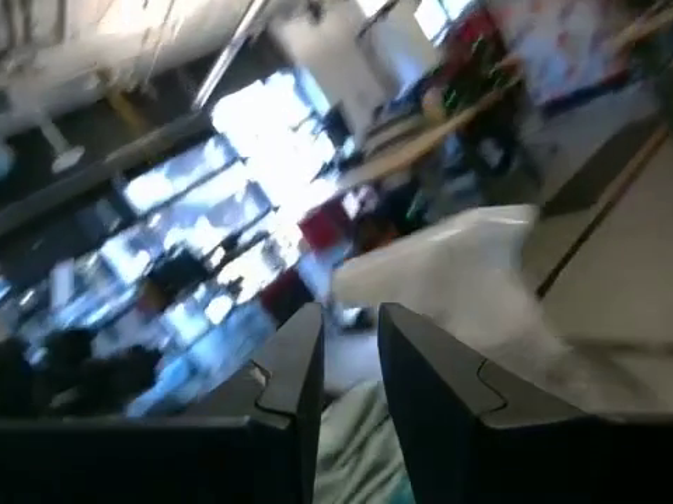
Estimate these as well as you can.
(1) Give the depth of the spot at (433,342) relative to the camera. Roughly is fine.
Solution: 0.08 m
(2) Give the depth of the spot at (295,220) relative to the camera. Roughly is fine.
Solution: 4.49 m
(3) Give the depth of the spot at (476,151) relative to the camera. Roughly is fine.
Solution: 3.79 m
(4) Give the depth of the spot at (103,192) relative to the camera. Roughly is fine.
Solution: 4.42 m
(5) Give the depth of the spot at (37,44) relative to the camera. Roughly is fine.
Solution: 3.35 m
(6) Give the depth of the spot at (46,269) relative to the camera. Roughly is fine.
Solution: 4.16 m
